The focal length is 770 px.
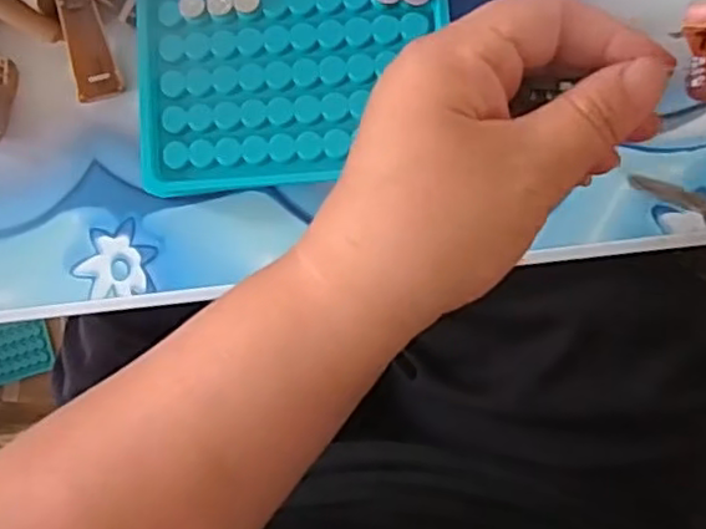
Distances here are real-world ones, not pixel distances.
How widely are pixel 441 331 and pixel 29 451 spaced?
0.670 feet

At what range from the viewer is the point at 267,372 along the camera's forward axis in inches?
8.68

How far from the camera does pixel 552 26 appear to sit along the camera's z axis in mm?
231

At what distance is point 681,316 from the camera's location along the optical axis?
0.350 m

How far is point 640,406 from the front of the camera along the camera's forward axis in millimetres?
355

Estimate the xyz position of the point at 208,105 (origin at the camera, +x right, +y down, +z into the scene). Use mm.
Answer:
(-64, -70, 324)

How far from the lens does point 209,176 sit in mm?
326

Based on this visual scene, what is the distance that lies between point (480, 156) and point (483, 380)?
183 millimetres

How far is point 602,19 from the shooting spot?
0.767 ft

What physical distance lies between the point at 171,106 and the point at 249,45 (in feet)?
0.142

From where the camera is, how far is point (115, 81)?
0.338 meters

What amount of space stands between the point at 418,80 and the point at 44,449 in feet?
0.534

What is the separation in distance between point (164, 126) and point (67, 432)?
0.458ft

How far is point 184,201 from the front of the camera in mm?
336

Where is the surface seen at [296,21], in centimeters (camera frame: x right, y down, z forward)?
(-2.5, -10.5, 32.3)

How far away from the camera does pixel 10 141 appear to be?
33.7 centimetres

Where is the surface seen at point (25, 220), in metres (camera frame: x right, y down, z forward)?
(-0.152, -0.020, 0.339)
